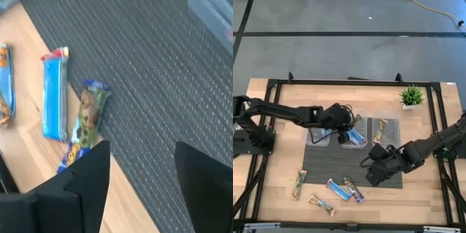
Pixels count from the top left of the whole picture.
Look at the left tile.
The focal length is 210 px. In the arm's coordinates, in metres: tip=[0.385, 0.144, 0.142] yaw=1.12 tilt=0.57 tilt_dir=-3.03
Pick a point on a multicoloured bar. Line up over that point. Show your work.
Multicoloured bar: pixel (85, 121)
Going straight down, the gripper lands at: (172, 148)
Gap right in the picture ≈ -0.101 m
Gap up in the picture ≈ 0.032 m
Picture right, in the arm's axes = (cos(yaw), sin(yaw)) = (cos(1.12), sin(1.12)) = (0.436, 0.900)
Picture up, in the arm's axes = (-sin(yaw), cos(yaw)) = (-0.900, 0.436)
Move = gap right × picture right + gap up × picture up = -0.101 × (0.436, 0.900) + 0.032 × (-0.900, 0.436) = (-0.073, -0.077) m
New position = tip + move = (0.385, 0.144) + (-0.073, -0.077) = (0.312, 0.067) m
Length of the move = √((-0.073)² + (-0.077)²) = 0.106 m
Lined up before moving (within 0.02 m)? 0.106 ≥ 0.02, so no
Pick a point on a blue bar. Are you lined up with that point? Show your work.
Blue bar: pixel (53, 92)
Going straight down, the gripper lands at: (172, 148)
Gap right in the picture ≈ -0.150 m
Gap up in the picture ≈ 0.072 m
Picture right, in the arm's axes = (cos(yaw), sin(yaw)) = (cos(1.12), sin(1.12)) = (0.436, 0.900)
Picture up, in the arm's axes = (-sin(yaw), cos(yaw)) = (-0.900, 0.436)
Move = gap right × picture right + gap up × picture up = -0.150 × (0.436, 0.900) + 0.072 × (-0.900, 0.436) = (-0.130, -0.104) m
New position = tip + move = (0.385, 0.144) + (-0.130, -0.104) = (0.255, 0.040) m
Length of the move = √((-0.130)² + (-0.104)²) = 0.166 m
Lined up (within 0.02 m)? 0.166 ≥ 0.02, so no
